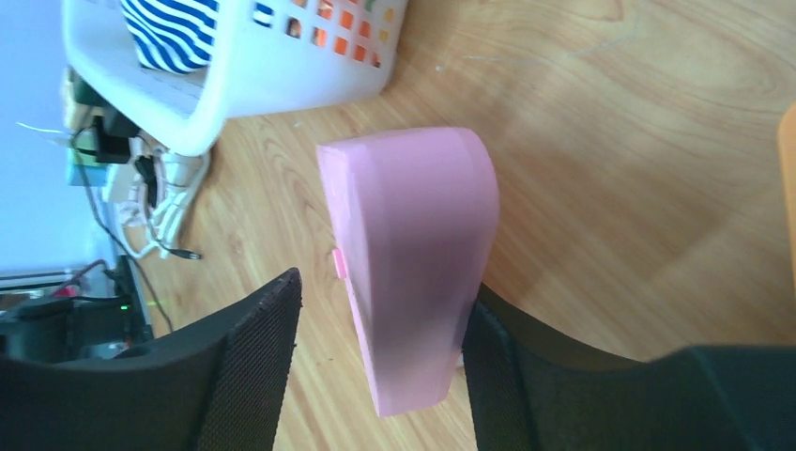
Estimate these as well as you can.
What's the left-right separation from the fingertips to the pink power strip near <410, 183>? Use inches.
Right 0.4 inches
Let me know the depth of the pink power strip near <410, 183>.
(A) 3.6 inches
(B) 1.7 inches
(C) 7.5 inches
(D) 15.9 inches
(A) 3.6 inches
